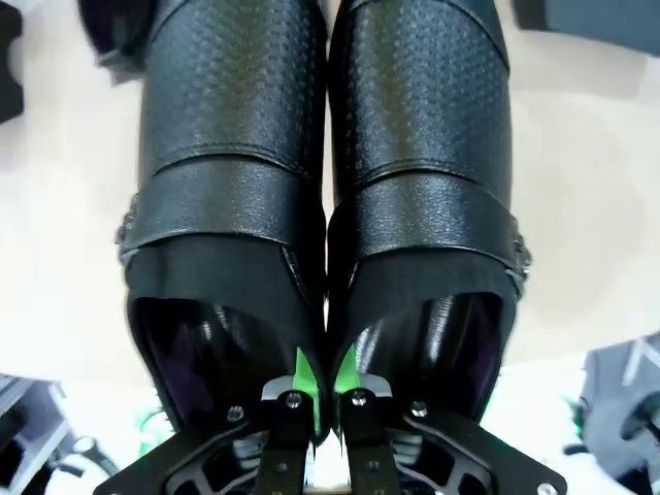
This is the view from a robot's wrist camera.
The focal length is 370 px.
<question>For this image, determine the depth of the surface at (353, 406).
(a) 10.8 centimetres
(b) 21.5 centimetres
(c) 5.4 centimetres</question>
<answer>a</answer>
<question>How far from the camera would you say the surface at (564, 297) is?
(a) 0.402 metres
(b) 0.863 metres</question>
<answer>a</answer>
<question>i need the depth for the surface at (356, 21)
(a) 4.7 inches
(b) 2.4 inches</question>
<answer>a</answer>
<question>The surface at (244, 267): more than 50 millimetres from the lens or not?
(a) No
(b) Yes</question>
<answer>b</answer>
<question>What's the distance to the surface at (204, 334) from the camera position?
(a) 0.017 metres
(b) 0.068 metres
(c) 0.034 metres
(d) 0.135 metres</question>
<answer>d</answer>
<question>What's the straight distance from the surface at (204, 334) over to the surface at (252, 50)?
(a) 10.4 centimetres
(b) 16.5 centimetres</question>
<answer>a</answer>
